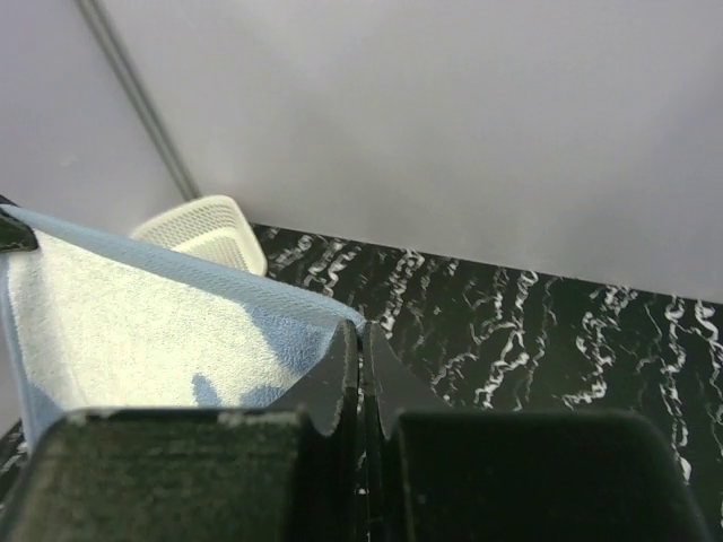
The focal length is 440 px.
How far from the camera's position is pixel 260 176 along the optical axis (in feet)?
2.956

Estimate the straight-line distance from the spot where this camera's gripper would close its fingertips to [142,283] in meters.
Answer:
0.110

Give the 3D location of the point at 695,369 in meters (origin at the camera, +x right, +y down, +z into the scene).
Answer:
(0.450, 0.129, 0.598)

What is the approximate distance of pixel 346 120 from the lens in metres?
0.713

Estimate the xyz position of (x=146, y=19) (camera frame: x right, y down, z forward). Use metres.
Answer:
(-0.369, -0.430, 0.734)

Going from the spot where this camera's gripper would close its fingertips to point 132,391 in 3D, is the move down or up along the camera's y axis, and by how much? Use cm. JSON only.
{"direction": "down", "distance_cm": 3.1}

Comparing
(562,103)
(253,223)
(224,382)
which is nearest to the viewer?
(224,382)

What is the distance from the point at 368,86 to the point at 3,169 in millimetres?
596

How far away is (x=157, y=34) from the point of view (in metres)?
0.747

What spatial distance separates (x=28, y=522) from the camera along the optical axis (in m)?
0.029

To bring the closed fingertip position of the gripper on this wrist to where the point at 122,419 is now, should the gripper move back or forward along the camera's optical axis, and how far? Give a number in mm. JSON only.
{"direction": "back", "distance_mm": 115}

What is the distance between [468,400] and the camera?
2.051 feet

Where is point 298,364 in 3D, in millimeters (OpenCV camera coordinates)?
(-23, 30, 151)

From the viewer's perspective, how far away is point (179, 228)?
0.971 meters

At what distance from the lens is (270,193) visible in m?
0.926

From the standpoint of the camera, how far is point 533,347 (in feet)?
2.185

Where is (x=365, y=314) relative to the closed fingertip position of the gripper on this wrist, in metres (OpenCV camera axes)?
(0.001, 0.048, 0.620)

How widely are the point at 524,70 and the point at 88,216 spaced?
31.38 inches

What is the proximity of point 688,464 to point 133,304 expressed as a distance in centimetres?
62.1

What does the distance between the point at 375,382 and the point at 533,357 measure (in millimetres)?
622

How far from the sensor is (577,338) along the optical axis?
2.178 ft

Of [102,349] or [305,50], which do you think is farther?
[305,50]

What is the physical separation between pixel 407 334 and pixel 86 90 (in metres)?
0.710

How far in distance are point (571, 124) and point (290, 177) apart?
0.507 m

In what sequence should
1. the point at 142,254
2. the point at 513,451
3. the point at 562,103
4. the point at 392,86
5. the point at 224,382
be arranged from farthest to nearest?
the point at 392,86
the point at 562,103
the point at 142,254
the point at 224,382
the point at 513,451

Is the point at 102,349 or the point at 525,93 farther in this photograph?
the point at 525,93
